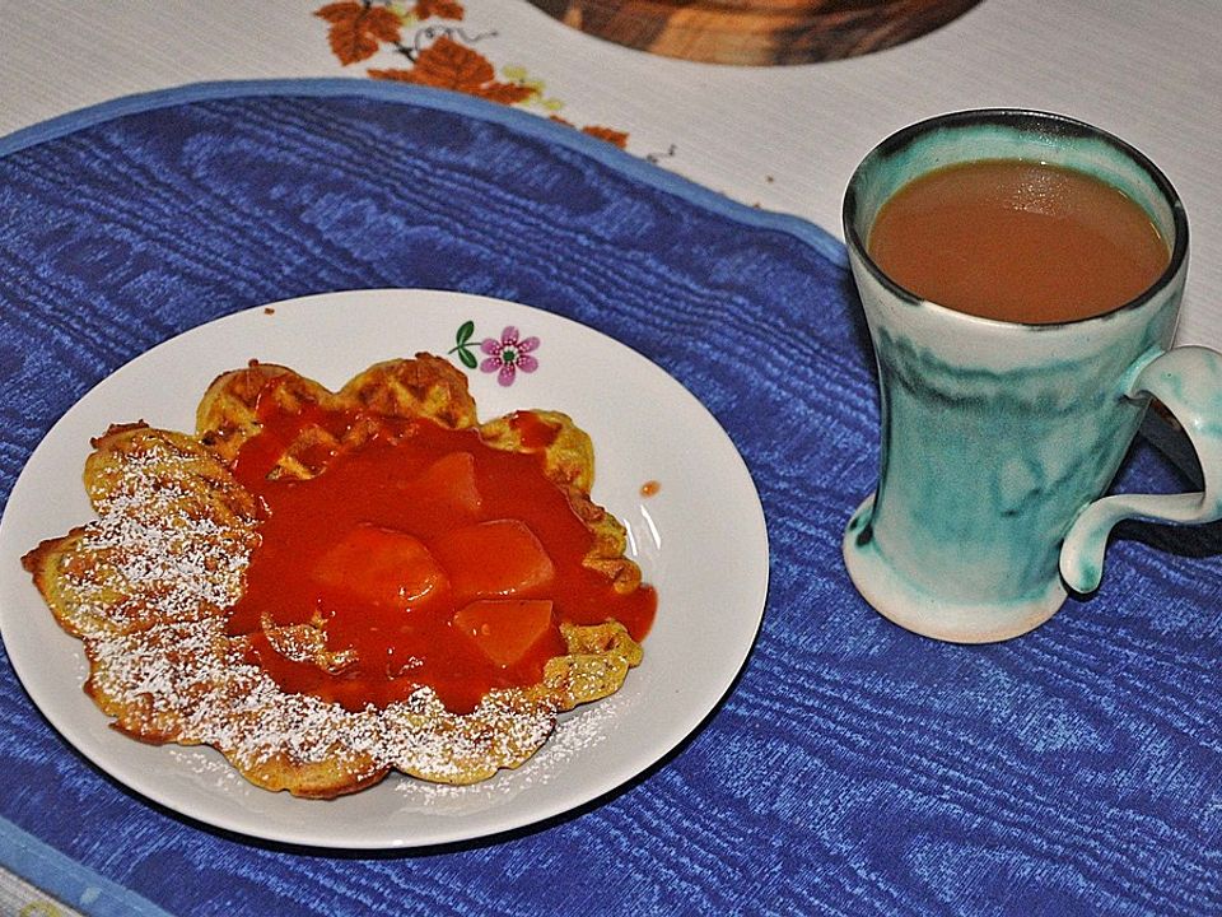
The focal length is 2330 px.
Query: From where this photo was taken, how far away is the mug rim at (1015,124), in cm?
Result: 59.2 cm
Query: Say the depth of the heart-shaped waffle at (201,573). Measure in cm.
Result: 58.9 cm
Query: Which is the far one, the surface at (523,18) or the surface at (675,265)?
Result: The surface at (523,18)
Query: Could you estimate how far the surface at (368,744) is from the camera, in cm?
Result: 55.3 cm
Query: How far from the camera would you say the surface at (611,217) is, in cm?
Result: 73.9 cm
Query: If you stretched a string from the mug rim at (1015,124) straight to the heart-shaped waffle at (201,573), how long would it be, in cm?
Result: 23.6 cm
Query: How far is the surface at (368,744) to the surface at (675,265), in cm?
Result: 22.7 cm
